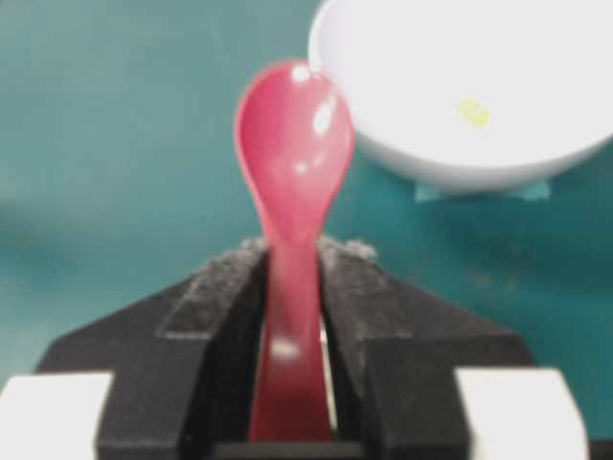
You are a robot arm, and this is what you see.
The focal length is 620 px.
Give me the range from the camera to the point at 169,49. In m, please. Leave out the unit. 0.412
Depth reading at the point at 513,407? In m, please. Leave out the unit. 0.074
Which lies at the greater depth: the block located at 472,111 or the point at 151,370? block located at 472,111
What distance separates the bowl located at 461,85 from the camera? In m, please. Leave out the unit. 0.351
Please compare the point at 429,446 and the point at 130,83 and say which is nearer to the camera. point at 429,446
